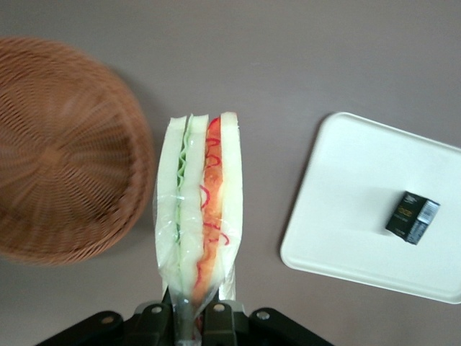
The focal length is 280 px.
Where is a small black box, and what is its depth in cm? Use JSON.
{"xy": [413, 217], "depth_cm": 42.8}
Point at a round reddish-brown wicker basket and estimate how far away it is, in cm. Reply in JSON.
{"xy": [58, 152], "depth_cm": 39.4}
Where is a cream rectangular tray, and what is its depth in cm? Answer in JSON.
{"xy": [353, 210], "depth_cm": 46.4}
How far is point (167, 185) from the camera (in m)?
0.140
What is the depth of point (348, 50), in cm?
41.3
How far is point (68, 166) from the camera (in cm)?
39.9
